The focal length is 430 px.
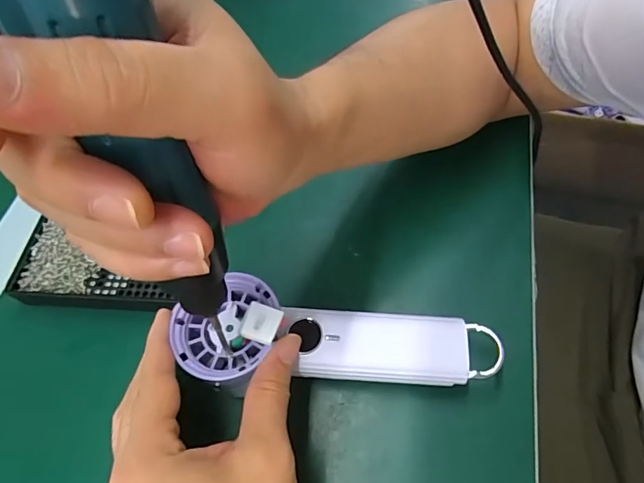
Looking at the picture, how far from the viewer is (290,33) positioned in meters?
0.484

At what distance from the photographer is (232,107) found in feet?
0.400

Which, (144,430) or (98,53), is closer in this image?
(98,53)

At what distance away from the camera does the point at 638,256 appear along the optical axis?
41.5cm

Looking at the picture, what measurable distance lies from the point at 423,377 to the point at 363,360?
38 mm

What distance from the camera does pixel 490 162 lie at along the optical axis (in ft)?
1.146

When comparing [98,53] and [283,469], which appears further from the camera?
[283,469]

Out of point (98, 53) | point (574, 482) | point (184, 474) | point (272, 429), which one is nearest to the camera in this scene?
point (98, 53)

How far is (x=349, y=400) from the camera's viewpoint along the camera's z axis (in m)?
0.288

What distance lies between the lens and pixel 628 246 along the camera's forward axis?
428 millimetres

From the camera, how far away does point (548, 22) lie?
0.268 m

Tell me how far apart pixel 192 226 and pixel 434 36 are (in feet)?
0.654

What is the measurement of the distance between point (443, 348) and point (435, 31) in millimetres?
195

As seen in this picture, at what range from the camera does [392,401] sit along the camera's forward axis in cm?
28.7

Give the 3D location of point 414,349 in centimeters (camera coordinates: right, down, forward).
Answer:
(5.7, 6.4, 26.1)

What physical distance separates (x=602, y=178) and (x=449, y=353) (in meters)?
0.768

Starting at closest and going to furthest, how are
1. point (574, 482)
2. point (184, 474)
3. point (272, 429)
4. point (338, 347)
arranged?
point (184, 474) → point (272, 429) → point (338, 347) → point (574, 482)

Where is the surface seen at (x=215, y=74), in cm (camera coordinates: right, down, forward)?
(-2.8, -4.6, 11.9)

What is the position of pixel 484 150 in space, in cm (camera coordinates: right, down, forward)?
(13.8, -7.7, 35.1)

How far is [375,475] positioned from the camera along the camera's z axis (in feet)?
0.874

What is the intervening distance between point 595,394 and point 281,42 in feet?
1.620

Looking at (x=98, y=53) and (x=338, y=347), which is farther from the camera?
(x=338, y=347)

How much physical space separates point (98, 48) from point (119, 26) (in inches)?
0.55
